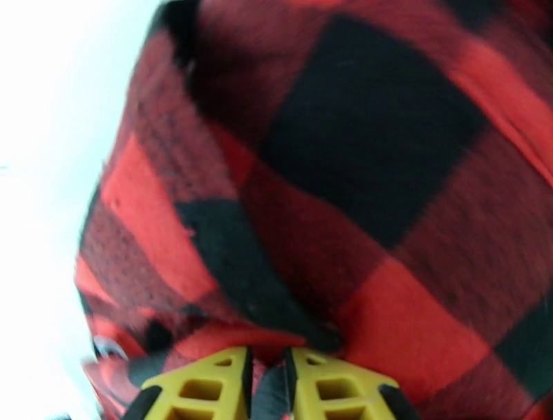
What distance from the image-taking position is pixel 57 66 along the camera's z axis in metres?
0.165

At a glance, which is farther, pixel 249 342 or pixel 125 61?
pixel 125 61

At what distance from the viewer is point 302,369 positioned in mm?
70

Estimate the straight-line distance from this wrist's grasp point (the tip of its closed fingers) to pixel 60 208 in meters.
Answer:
0.206

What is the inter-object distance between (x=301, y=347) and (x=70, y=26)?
0.898 feet

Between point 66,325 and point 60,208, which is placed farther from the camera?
point 66,325

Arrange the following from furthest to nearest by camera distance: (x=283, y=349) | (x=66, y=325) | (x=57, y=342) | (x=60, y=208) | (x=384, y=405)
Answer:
(x=57, y=342) > (x=66, y=325) > (x=60, y=208) > (x=283, y=349) > (x=384, y=405)

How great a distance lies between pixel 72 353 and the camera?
30.5 cm

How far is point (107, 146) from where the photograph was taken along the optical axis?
0.126 meters

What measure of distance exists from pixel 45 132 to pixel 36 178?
0.068 metres

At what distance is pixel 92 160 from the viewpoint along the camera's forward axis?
0.455 feet

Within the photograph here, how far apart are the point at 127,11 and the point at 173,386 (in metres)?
0.164

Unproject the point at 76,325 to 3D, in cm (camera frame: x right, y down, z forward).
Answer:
(-21.4, 12.1, 23.6)

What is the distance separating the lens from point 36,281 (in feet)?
1.106

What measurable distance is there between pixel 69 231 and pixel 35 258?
23.0 centimetres

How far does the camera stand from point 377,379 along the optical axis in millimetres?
62

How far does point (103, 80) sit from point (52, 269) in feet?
0.788

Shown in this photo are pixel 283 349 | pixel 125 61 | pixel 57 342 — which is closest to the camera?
pixel 283 349

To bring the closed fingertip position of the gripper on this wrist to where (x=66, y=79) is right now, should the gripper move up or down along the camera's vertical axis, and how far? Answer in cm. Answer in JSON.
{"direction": "up", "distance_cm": 14.9}

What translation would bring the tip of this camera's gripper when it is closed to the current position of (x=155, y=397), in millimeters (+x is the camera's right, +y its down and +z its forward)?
(-32, -4, -35)

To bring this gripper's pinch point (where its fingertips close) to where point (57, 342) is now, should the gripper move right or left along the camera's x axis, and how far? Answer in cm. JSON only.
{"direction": "left", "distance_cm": 41.5}

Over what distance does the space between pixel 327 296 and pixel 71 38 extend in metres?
0.246

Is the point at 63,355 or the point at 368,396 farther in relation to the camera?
the point at 63,355

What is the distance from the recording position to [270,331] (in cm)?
8.5

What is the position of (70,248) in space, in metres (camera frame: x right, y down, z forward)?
(-0.163, 0.028, 0.185)

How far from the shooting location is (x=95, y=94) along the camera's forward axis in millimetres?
128

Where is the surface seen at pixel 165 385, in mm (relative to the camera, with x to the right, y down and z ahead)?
(-29, 45, 61)
